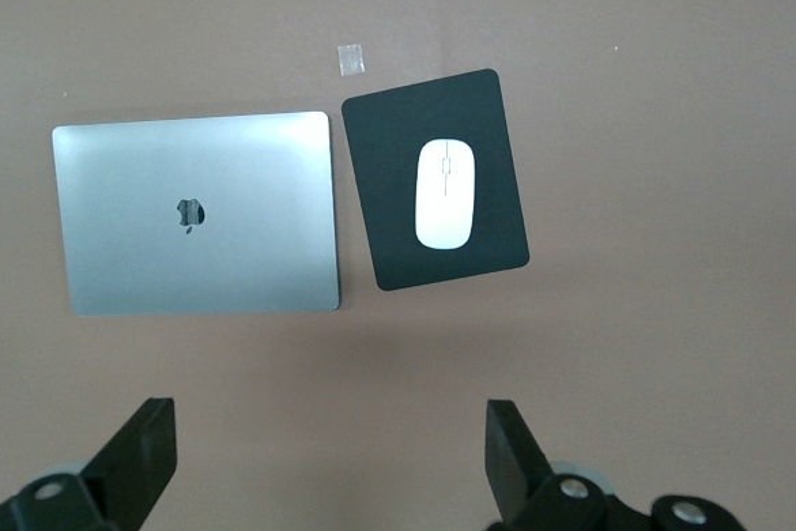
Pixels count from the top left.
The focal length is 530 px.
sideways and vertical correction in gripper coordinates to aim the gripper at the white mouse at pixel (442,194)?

9.1 cm right and 4.8 cm up

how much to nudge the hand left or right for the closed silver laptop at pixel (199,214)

16.7 cm left

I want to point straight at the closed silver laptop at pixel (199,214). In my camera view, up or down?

up

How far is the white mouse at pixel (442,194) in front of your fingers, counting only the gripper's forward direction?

39.0 cm

